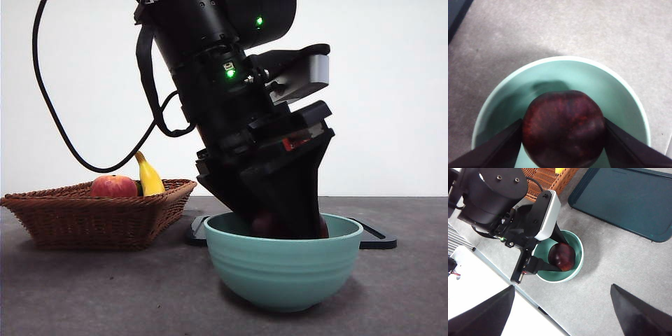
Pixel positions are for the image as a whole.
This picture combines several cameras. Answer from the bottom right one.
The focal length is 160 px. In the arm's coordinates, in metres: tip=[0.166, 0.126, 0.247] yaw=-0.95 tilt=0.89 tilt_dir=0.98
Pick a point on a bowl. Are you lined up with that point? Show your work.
Bowl: at (579, 247)
Where the gripper would land if it went straight down: (607, 313)
Offset right in the picture ~ -0.034 m
Offset up in the picture ~ 0.125 m
Picture right, in the arm's axes = (cos(yaw), sin(yaw)) = (cos(-0.95), sin(-0.95)) = (0.582, -0.813)
Picture up, in the arm's axes = (-sin(yaw), cos(yaw)) = (0.813, 0.582)
Move = offset right * picture right + offset up * picture up = -0.034 * (0.582, -0.813) + 0.125 * (0.813, 0.582) = (0.082, 0.100) m
Goal = tip + move = (0.166, 0.126) + (0.082, 0.100) = (0.248, 0.226) m
Distance to move = sqrt(0.082**2 + 0.100**2) = 0.129 m
Lined up (within 0.02 m)? 0.129 >= 0.02, so no
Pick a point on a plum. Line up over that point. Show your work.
Plum: at (561, 256)
Where the gripper would land if it went straight down: (607, 313)
Offset right in the picture ~ -0.063 m
Offset up in the picture ~ 0.099 m
Picture right, in the arm's axes = (cos(yaw), sin(yaw)) = (cos(-0.95), sin(-0.95)) = (0.582, -0.813)
Picture up, in the arm's axes = (-sin(yaw), cos(yaw)) = (0.813, 0.582)
Move = offset right * picture right + offset up * picture up = -0.063 * (0.582, -0.813) + 0.099 * (0.813, 0.582) = (0.044, 0.109) m
Goal = tip + move = (0.166, 0.126) + (0.044, 0.109) = (0.210, 0.235) m
Distance to move = sqrt(0.044**2 + 0.109**2) = 0.118 m
Lined up before the move (within 0.02 m)? 0.118 >= 0.02, so no
